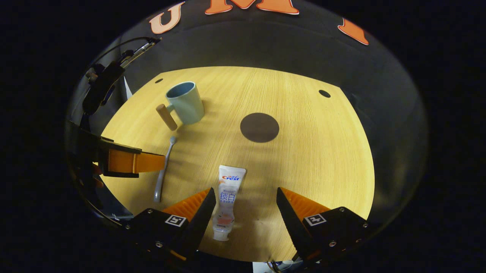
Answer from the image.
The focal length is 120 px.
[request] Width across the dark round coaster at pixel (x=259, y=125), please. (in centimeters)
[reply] 9.1 centimeters
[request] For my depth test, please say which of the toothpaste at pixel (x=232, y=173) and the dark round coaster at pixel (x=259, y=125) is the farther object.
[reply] the dark round coaster
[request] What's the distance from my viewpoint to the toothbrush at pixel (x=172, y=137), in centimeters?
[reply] 25.9 centimeters
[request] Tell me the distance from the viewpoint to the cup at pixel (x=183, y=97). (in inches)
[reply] 8.3 inches
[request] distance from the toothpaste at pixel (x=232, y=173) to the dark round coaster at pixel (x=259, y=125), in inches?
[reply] 5.6 inches
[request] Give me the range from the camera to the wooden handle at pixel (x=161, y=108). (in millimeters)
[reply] 187 millimeters
